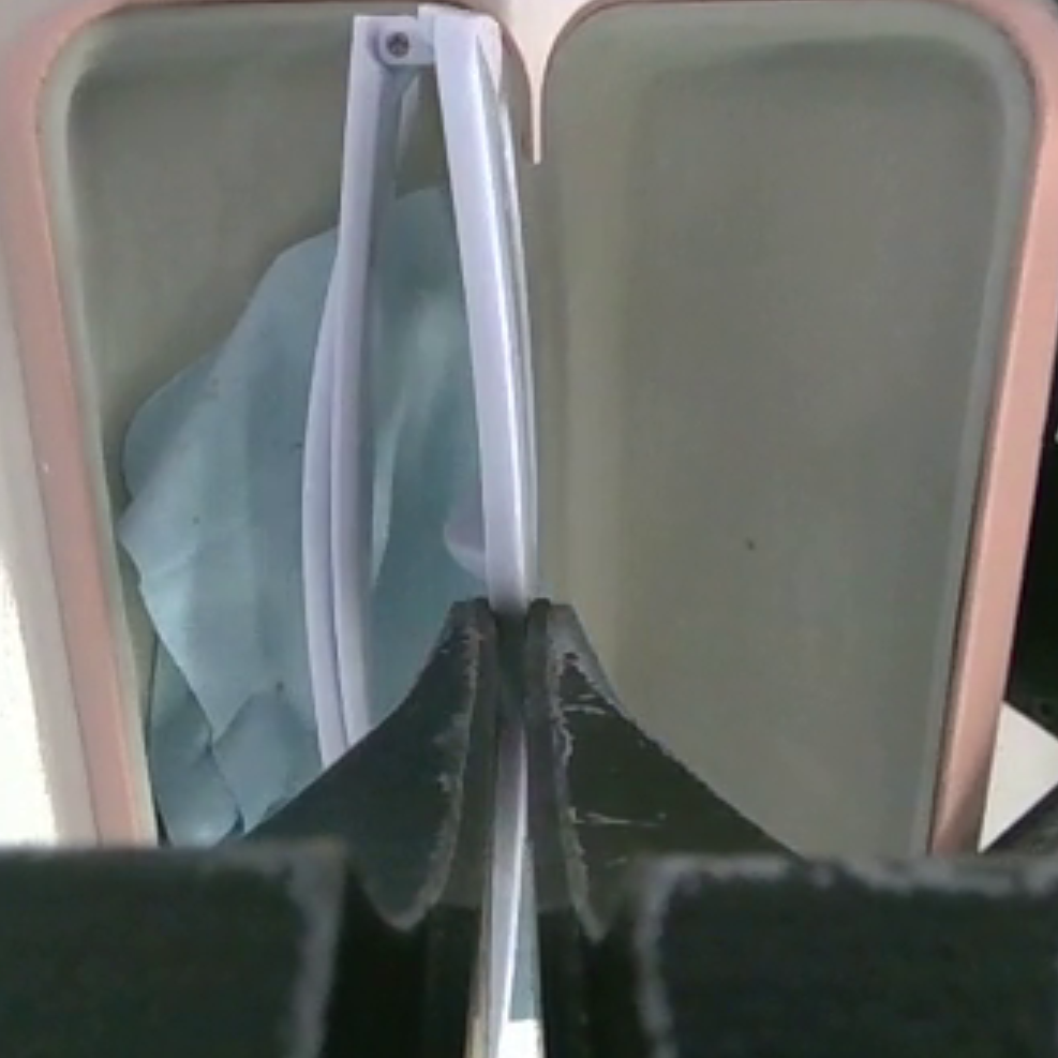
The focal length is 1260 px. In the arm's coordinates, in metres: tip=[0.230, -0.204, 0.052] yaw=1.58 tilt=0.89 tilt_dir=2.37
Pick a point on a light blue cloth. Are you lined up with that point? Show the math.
Light blue cloth: at (210, 455)
Spot straight below the gripper: (407, 580)
Offset right in the image ≈ -0.020 m
Offset up in the image ≈ 0.018 m
Image right, in the arm's axes = (cos(yaw), sin(yaw)) = (cos(1.58), sin(1.58)) = (-0.009, 1.000)
Image up, in the arm's axes = (-sin(yaw), cos(yaw)) = (-1.000, -0.009)
Move = offset right · image right + offset up · image up = -0.020 · (-0.009, 1.000) + 0.018 · (-1.000, -0.009) = (-0.018, -0.020) m
Target = tip + move = (0.230, -0.204) + (-0.018, -0.020) = (0.212, -0.224) m
Distance to move = √((-0.018)² + (-0.020)²) = 0.027 m
Lined up (within 0.02 m)? 0.027 ≥ 0.02, so no
